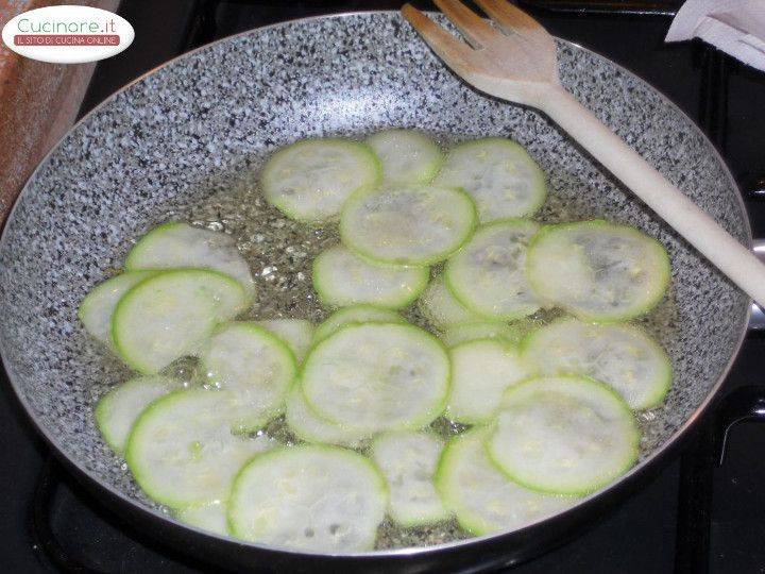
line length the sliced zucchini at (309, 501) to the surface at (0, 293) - 0.15 meters
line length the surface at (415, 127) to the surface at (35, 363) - 0.21 meters
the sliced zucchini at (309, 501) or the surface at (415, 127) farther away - The surface at (415, 127)
